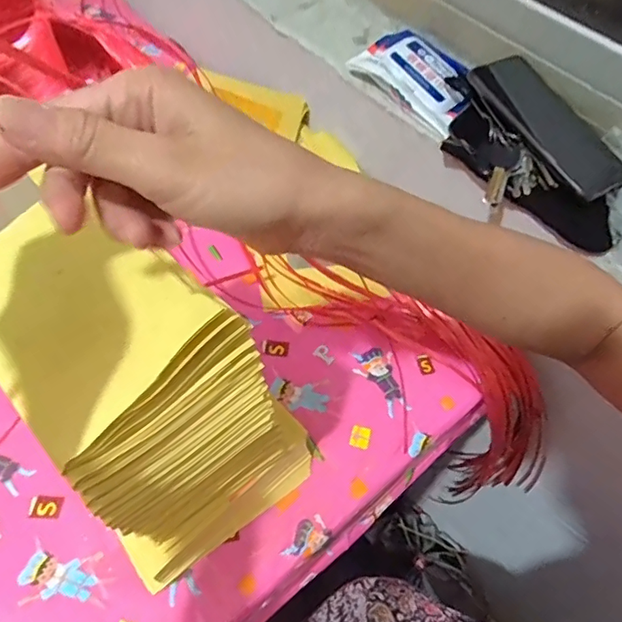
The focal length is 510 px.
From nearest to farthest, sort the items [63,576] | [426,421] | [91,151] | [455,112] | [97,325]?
[91,151]
[97,325]
[63,576]
[426,421]
[455,112]

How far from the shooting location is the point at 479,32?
54.4 centimetres

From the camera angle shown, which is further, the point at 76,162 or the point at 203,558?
the point at 203,558

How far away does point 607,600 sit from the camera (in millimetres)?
706

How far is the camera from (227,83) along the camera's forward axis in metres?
0.745

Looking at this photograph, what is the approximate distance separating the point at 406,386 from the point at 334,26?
18.28 inches

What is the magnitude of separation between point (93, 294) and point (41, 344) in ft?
0.129

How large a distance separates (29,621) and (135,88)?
40.8 cm

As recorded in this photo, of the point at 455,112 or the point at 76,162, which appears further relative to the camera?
the point at 455,112

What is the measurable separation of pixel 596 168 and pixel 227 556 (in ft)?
1.660

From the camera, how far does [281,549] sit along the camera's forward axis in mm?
430

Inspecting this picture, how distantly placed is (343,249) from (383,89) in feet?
1.282

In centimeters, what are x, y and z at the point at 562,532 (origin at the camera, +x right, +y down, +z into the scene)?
(34.8, 30.6, 70.5)

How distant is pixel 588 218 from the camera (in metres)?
0.456

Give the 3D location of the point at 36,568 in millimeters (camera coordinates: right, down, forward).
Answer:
(-222, 209, 413)

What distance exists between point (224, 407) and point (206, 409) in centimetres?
1.4

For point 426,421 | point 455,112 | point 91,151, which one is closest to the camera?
point 91,151

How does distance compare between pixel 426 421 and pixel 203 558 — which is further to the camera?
pixel 426 421

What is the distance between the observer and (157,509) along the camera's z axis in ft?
1.080

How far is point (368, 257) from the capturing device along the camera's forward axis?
241 mm

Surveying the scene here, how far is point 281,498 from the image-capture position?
453mm

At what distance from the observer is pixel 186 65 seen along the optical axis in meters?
0.793

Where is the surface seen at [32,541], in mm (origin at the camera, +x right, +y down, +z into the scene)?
(-232, 193, 426)
